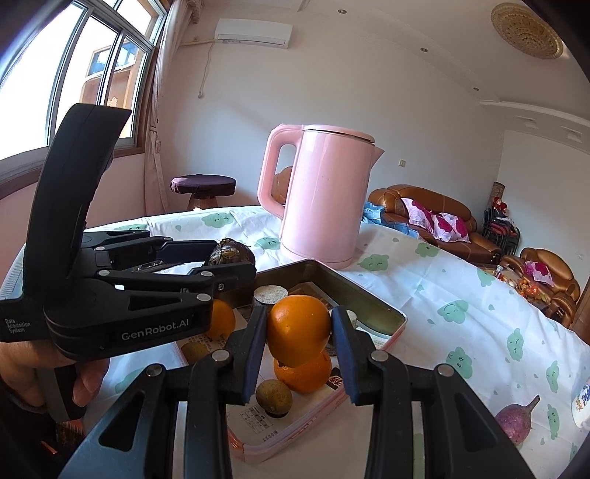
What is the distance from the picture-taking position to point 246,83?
181.5 cm

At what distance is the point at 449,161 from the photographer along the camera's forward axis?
2.631 metres

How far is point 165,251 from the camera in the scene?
0.152 m

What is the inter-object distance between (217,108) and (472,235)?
12.164 ft

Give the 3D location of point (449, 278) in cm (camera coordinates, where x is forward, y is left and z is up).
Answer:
(33.9, -27.1, -4.3)

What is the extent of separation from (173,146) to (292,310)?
8.316 ft

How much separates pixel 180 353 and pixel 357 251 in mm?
376

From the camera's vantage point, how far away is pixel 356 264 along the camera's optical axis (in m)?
0.411

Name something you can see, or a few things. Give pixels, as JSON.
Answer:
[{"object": "window", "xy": [70, 74]}]

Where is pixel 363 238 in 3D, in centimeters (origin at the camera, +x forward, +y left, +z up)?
(45.4, -13.6, 3.1)

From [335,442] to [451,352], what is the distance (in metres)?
0.192

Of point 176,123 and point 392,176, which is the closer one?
point 176,123

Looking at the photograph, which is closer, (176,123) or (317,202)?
(317,202)

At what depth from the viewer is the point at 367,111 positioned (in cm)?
218.4

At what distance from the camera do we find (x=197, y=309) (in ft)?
0.306

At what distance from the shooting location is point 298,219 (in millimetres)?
368

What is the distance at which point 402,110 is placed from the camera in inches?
87.59

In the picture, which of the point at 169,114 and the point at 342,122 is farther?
the point at 342,122
